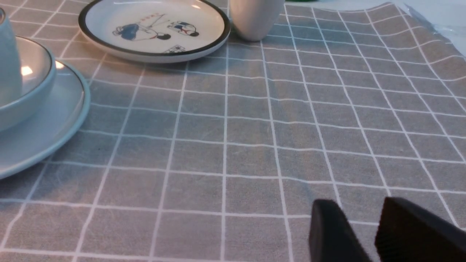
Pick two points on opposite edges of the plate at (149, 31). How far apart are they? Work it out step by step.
Physical size ≈ 17.7 cm
Edge pixels: (81, 31), (230, 31)
Size in the image = 230 - 81 = 149 px
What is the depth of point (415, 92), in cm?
41.4
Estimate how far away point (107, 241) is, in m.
0.228
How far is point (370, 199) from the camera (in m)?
0.282
